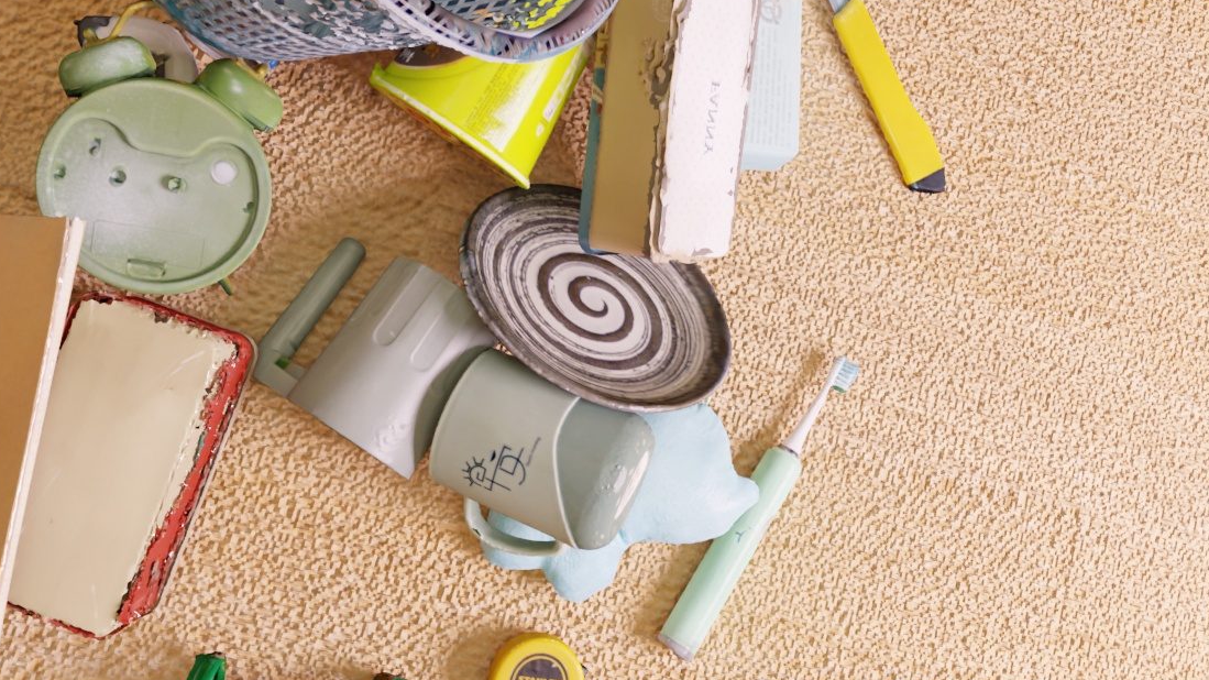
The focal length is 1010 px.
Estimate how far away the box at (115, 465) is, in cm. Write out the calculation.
Edge pixels: (173, 308), (56, 624)
True span ≈ 17.7 cm
Span in the image = √((173 − 56)² + (624 − 308)²) = 337 px
Depth = focal length × true span / span in the image = 1010 × 17.7 / 337 = 53.0 cm
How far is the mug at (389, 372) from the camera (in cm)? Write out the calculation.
Edge pixels: (264, 336), (430, 446)
True span ≈ 11.6 cm
Span in the image = √((430 − 264)² + (446 − 336)²) = 199 px
Depth = focal length × true span / span in the image = 1010 × 11.6 / 199 = 58.9 cm
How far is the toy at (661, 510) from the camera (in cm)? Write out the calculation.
Edge pixels: (489, 563), (727, 432)
True span ≈ 16.7 cm
Span in the image = √((727 − 489)² + (563 − 432)²) = 272 px
Depth = focal length × true span / span in the image = 1010 × 16.7 / 272 = 62.0 cm
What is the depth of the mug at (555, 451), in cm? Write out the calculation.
Edge pixels: (441, 412), (634, 501)
True span ≈ 12.0 cm
Span in the image = √((634 − 441)² + (501 − 412)²) = 213 px
Depth = focal length × true span / span in the image = 1010 × 12.0 / 213 = 56.9 cm
